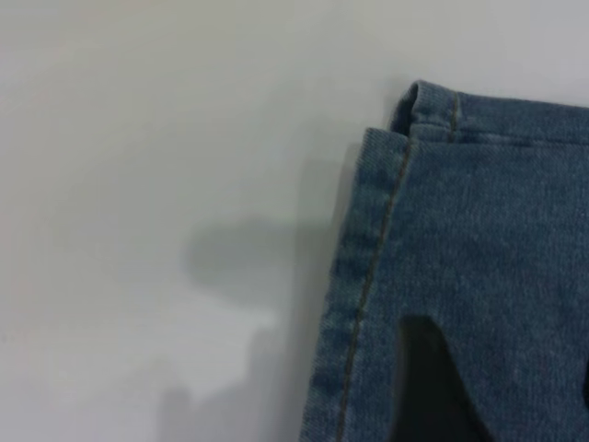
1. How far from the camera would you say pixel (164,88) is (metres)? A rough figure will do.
approximately 0.22 m
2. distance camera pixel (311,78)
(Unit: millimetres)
approximately 215 mm
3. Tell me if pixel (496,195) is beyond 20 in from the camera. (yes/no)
no
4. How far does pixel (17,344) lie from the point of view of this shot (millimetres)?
approximately 194 mm
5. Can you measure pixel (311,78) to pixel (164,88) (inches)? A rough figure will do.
approximately 2 in
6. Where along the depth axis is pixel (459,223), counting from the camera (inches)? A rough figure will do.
approximately 8 in
